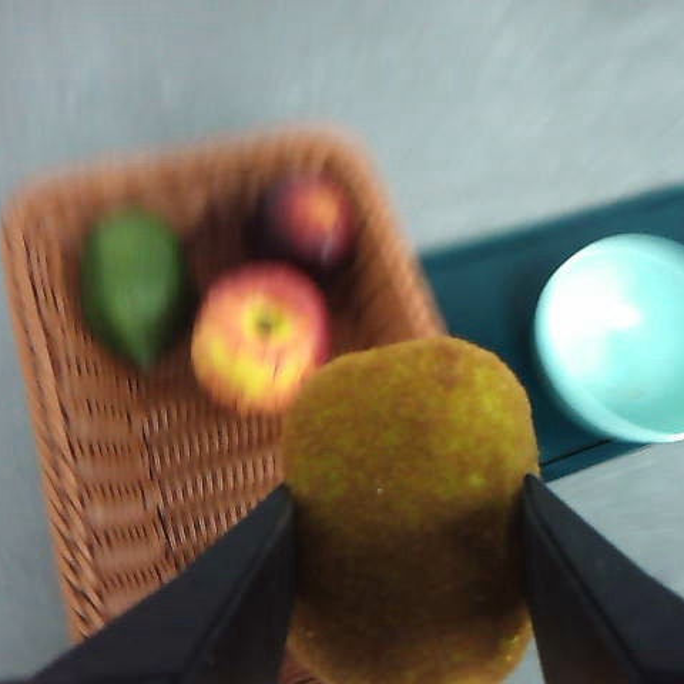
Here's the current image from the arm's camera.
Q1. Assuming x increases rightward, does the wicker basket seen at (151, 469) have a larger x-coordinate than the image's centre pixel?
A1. no

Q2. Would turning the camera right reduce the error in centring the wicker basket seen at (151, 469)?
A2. no

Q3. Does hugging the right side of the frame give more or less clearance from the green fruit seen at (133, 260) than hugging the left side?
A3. more

